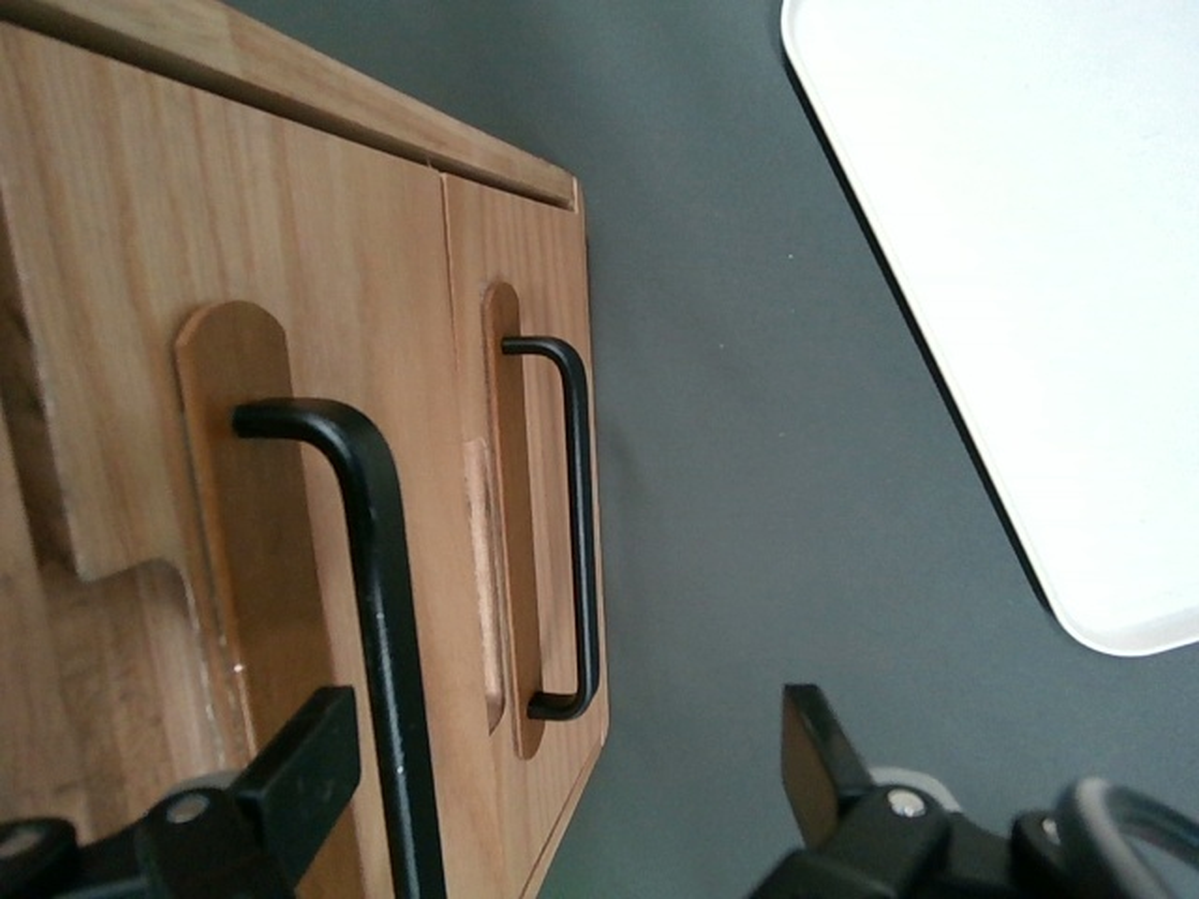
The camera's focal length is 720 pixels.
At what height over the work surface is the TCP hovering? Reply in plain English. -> The drop is 270 mm.
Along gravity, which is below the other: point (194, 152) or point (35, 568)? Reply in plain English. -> Point (194, 152) is lower.
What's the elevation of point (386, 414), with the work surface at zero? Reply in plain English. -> Its height is 217 mm.
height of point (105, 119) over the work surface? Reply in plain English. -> Its height is 295 mm.
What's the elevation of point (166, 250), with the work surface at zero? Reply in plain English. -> It's 287 mm up.
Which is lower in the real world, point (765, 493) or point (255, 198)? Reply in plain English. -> Point (765, 493) is lower.
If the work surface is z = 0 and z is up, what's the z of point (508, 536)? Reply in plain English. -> It's 140 mm up.
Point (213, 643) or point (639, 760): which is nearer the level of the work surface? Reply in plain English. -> Point (639, 760) is lower.
